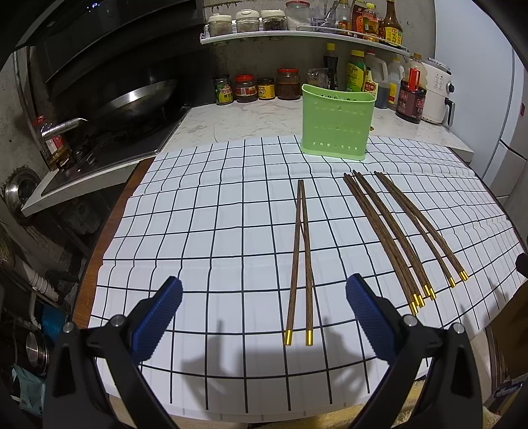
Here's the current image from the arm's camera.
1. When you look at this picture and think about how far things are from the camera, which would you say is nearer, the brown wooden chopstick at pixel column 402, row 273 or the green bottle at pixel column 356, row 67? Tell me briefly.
The brown wooden chopstick, it seems.
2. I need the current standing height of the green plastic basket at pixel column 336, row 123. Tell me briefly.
Its top is 12.6 cm up.
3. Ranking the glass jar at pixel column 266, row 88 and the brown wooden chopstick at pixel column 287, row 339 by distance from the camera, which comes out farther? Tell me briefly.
The glass jar, it's more distant.
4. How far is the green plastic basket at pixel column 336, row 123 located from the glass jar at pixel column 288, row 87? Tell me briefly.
Looks like 45.5 cm.
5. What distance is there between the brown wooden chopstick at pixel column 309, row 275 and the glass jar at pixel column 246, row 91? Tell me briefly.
Just about 71.3 cm.
